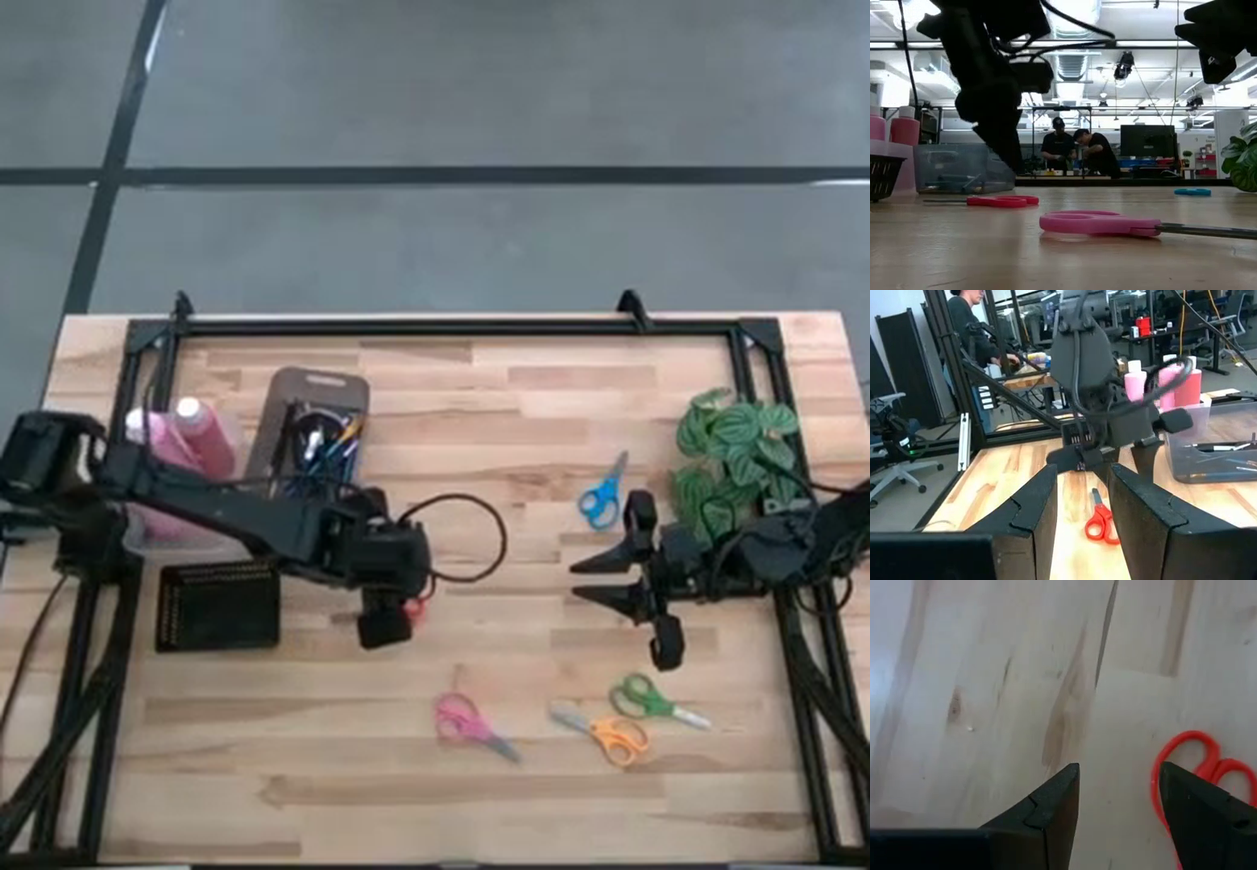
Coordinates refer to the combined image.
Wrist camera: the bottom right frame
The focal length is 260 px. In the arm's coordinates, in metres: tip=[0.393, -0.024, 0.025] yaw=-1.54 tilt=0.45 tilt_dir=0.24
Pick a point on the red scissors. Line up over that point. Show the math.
Red scissors: pixel (1205, 769)
Spot straight below the gripper: (1120, 767)
Error right in the image: about 0.045 m
Error up in the image: about 0.000 m
Image right, in the arm's axes = (cos(yaw), sin(yaw)) = (cos(-1.54), sin(-1.54)) = (0.031, -1.000)
Image up, in the arm's axes = (-sin(yaw), cos(yaw)) = (1.000, 0.031)
Move = error right * image right + error up * image up = 0.045 * (0.031, -1.000) + 0.000 * (1.000, 0.031) = (0.001, -0.045) m
Goal = tip + move = (0.393, -0.024) + (0.001, -0.045) = (0.394, -0.069) m
Length of the move = sqrt(0.001^2 + (-0.045)^2) = 0.045 m
Lined up before the move (within 0.02 m)? 0.045 >= 0.02, so no
